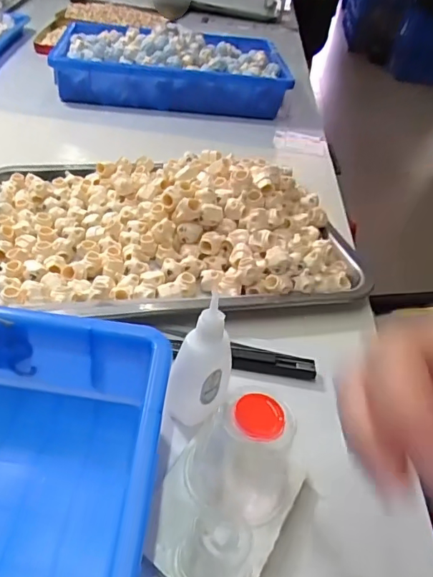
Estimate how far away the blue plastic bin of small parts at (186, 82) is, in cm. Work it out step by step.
Edge pixels: (48, 60), (294, 82)
Physical size: about 41.2 cm
Size in pixels = sqrt((294 - 48)^2 + (82 - 60)^2) = 247 px
Focal length: about 480 px
Distance = focal length * physical size / size in pixels = 480 * 41.2 / 247 = 80.1 cm
